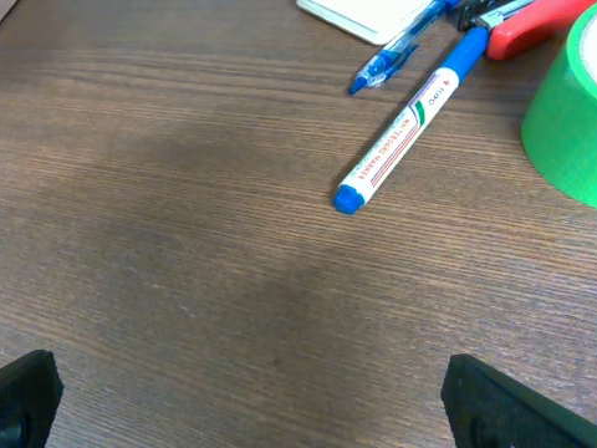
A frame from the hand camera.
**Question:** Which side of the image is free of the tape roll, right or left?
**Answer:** left

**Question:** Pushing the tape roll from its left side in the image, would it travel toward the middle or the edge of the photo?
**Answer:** the edge

